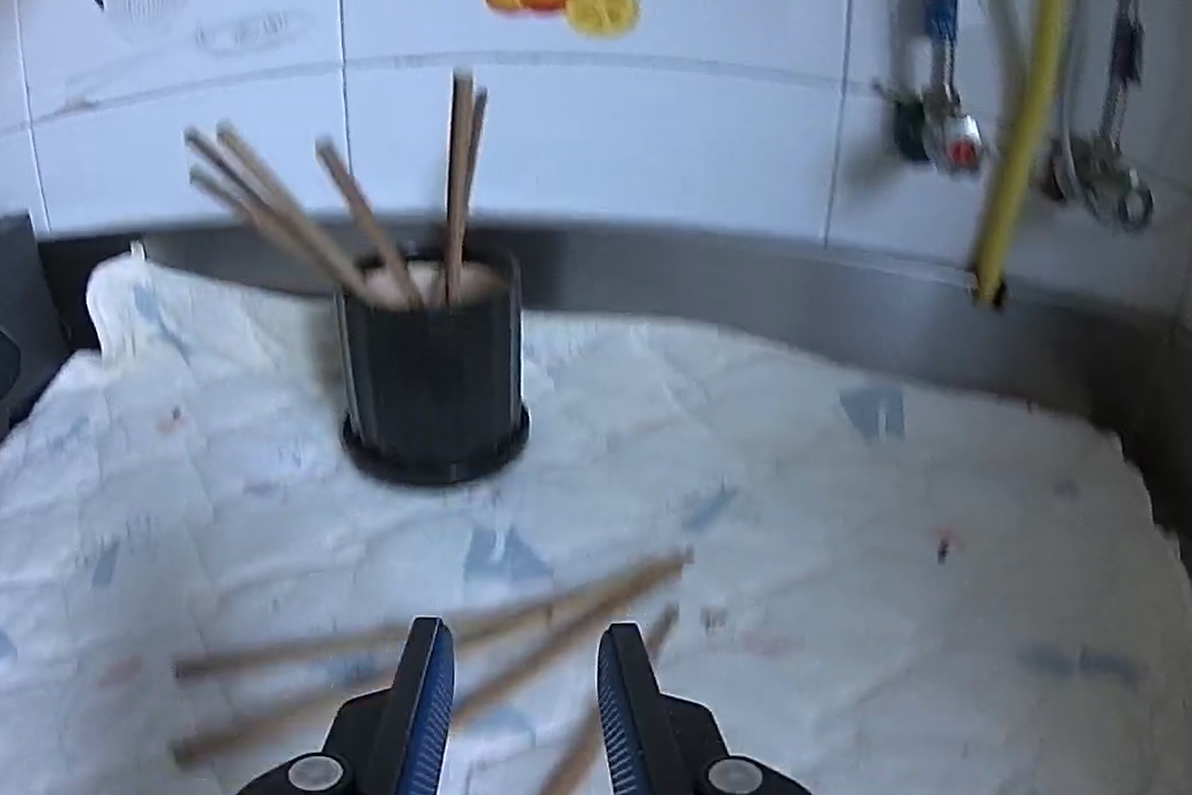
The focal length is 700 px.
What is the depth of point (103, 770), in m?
0.231
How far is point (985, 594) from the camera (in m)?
0.305
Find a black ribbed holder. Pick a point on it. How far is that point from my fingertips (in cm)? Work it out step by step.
Where the fingertips would meet: pixel (525, 647), depth: about 12.9 cm
Black ribbed holder: pixel (431, 379), depth: about 35.8 cm
Forward = object depth - fingertip depth = 35.8 - 12.9 = 22.9 cm
Right of the fingertips: about -4.7 cm
Down from the fingertips: about -7.5 cm
Total distance = sqrt(forward^2 + right^2 + down^2) = sqrt(22.9^2 + (-4.7)^2 + (-7.5)^2) = 24.6 cm
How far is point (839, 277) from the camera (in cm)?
41.0
